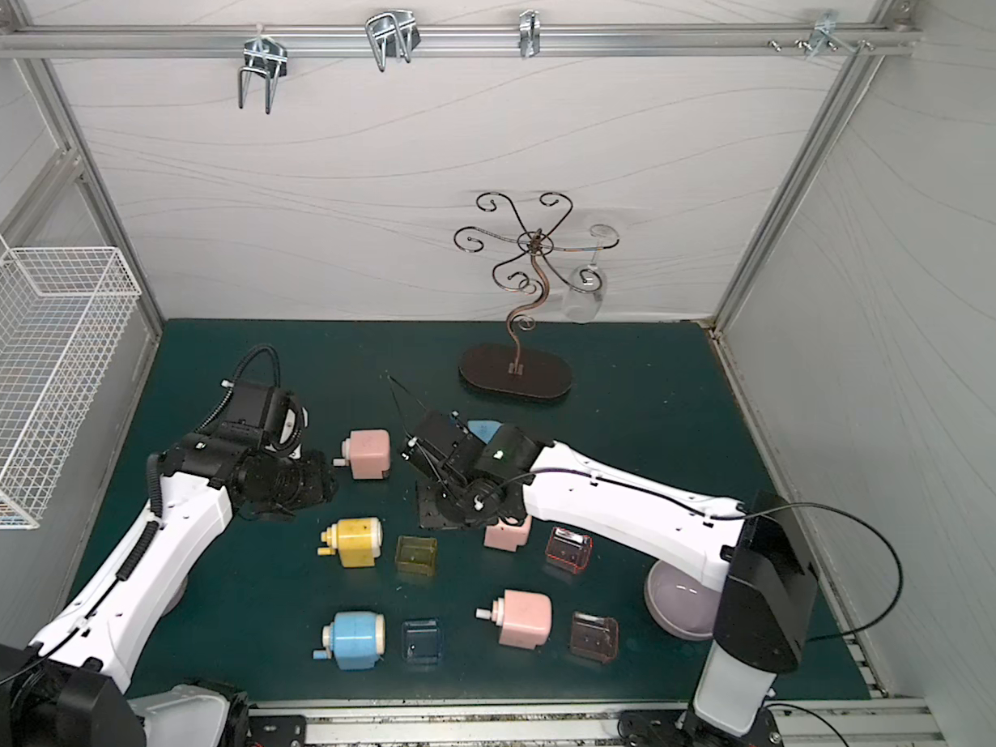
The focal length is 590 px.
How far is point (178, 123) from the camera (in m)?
0.933
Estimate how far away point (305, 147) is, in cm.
97.4
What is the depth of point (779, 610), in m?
0.452
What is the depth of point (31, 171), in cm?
88.0
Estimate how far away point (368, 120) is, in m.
0.932
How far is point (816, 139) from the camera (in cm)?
94.3
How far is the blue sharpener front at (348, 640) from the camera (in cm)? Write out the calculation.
Opposite edges: (348, 610), (348, 669)
Physical span ≈ 7.5 cm
Apparent span = 669 - 610 = 59 px
Depth = focal length · physical span / apparent span = 590 · 7.5 / 59 = 75.0 cm
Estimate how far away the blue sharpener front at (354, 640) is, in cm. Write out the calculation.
Opposite edges: (321, 640), (386, 640)
Physical span ≈ 8.4 cm
Apparent span = 386 - 321 = 65 px
Depth = focal length · physical span / apparent span = 590 · 8.4 / 65 = 76.2 cm
